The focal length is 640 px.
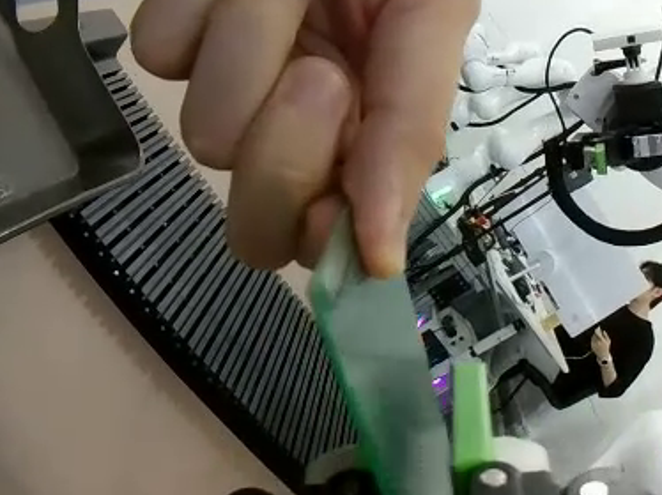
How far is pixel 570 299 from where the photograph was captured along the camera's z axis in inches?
94.50

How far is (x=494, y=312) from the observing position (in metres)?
2.631

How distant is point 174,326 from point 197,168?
0.625 feet

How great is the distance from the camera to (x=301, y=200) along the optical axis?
14.8 centimetres

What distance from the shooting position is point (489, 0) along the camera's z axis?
12.392ft

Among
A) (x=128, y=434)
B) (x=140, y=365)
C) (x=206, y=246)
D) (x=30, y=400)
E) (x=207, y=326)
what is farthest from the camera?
(x=206, y=246)

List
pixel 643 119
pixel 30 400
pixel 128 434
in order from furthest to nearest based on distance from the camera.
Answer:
pixel 643 119, pixel 128 434, pixel 30 400

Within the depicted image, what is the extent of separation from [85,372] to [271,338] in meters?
0.191

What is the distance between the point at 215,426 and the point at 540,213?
86.91 inches

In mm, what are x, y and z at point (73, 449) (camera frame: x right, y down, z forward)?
(-139, 107, 313)

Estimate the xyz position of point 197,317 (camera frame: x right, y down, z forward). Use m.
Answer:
(-0.094, 0.049, 0.443)

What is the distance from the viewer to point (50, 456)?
0.297 meters

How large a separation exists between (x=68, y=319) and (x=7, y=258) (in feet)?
0.167

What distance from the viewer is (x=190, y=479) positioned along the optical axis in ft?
1.230

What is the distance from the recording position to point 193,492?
37.1 cm

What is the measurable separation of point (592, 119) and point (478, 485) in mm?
640

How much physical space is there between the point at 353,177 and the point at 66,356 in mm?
268

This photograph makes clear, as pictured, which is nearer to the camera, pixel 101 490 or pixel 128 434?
pixel 101 490

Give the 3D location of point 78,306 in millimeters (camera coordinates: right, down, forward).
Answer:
(-157, 37, 377)

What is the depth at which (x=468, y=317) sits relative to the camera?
2714 millimetres

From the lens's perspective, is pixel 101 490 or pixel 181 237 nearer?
pixel 101 490

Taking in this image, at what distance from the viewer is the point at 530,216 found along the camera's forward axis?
244.6 centimetres
